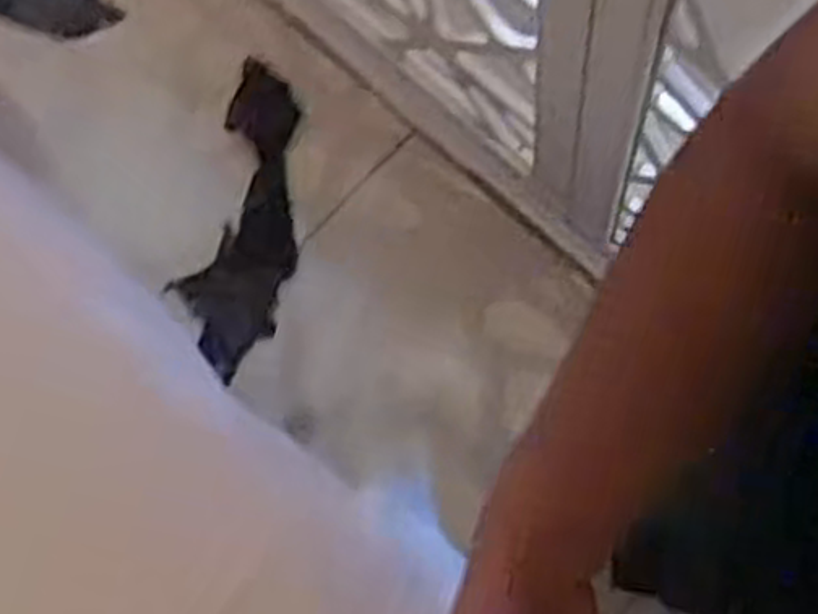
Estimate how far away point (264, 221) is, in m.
1.40
